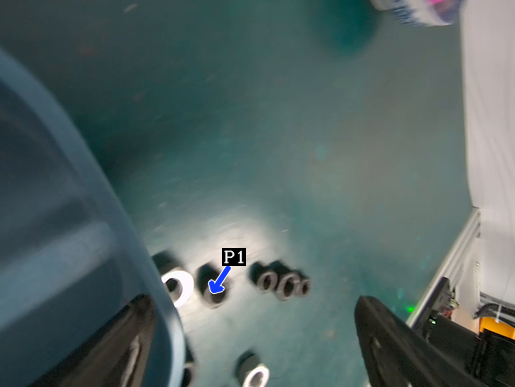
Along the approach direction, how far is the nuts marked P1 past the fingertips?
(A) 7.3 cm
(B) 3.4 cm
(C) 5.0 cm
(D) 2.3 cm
C
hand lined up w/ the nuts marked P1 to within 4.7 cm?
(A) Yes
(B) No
B
